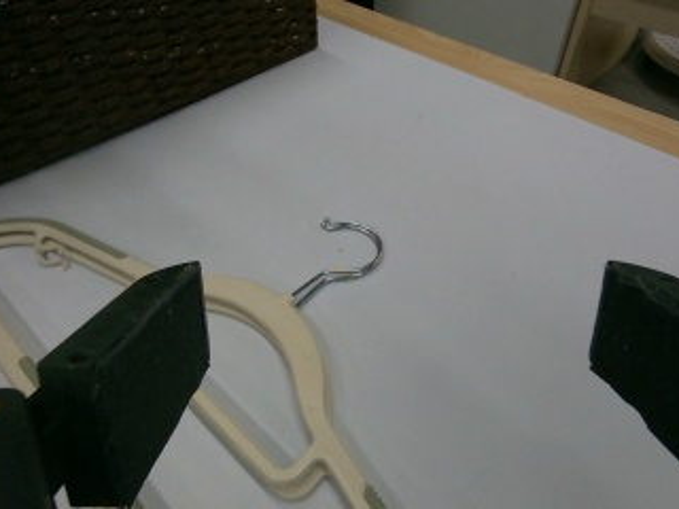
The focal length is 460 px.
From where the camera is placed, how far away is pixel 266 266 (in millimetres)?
297

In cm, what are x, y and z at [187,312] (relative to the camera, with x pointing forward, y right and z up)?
(8.5, -2.8, -1.1)

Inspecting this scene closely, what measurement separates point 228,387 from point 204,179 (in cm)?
18.0

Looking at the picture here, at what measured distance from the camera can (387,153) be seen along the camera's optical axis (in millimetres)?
374

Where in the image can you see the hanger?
(270, 319)

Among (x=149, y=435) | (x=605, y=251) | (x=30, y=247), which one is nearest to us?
(x=149, y=435)

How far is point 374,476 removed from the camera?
0.208 metres

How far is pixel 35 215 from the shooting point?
341 millimetres

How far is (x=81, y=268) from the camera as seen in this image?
0.999 feet

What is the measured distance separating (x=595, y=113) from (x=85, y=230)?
45.4 centimetres

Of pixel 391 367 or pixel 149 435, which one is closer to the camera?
pixel 149 435

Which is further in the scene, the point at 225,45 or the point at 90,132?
the point at 225,45

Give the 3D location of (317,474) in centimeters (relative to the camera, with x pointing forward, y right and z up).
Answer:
(21.1, -1.0, -10.0)

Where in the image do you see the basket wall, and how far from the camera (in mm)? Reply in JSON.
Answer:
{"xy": [100, 73], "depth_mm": 366}

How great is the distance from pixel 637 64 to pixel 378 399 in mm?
1976

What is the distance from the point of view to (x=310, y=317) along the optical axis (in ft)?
0.887

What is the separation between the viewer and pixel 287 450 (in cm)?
21.8

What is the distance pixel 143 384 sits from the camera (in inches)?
2.78

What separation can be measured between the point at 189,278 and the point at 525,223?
275 millimetres
